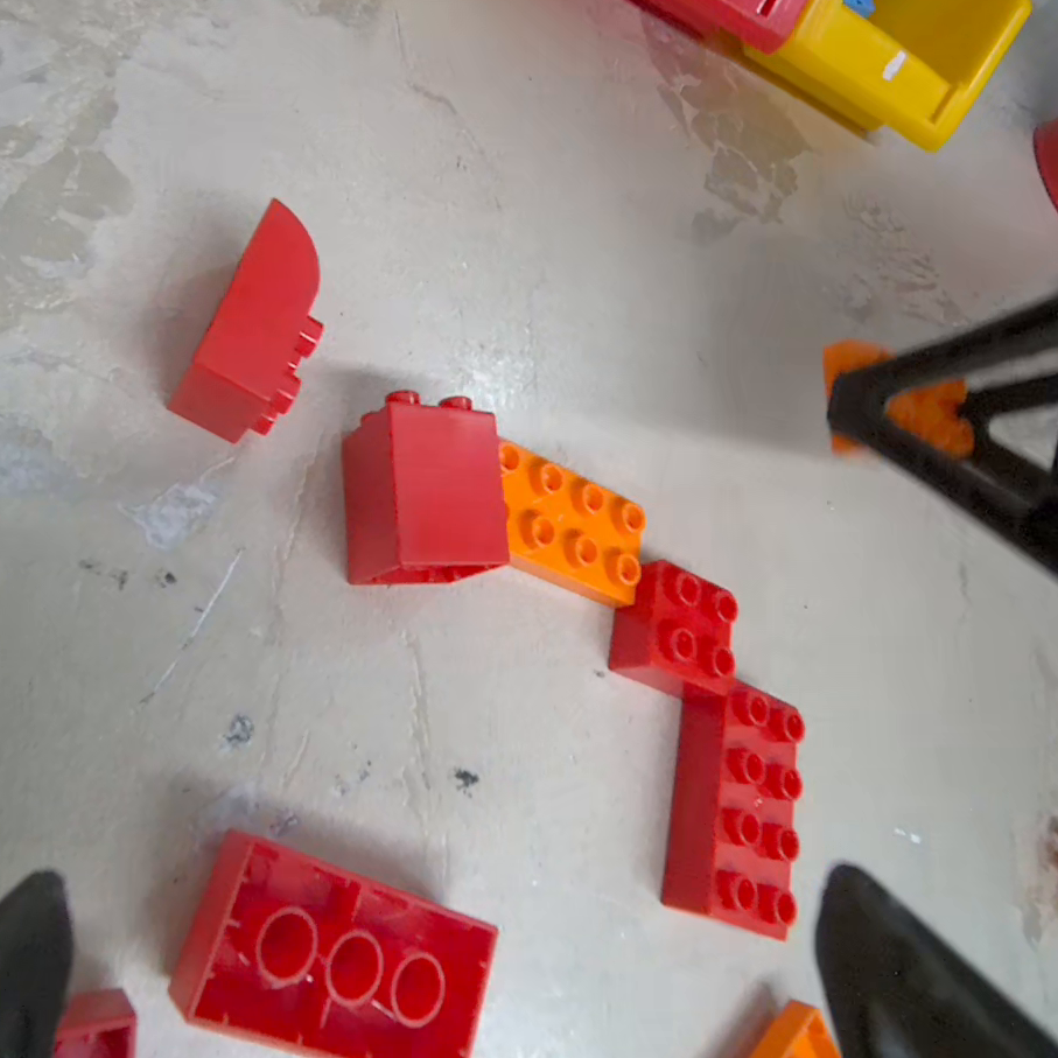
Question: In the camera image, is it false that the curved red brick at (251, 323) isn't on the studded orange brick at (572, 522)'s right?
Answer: no

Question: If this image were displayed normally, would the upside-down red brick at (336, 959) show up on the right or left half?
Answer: left

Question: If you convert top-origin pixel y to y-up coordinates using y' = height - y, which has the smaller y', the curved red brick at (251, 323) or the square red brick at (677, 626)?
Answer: the square red brick

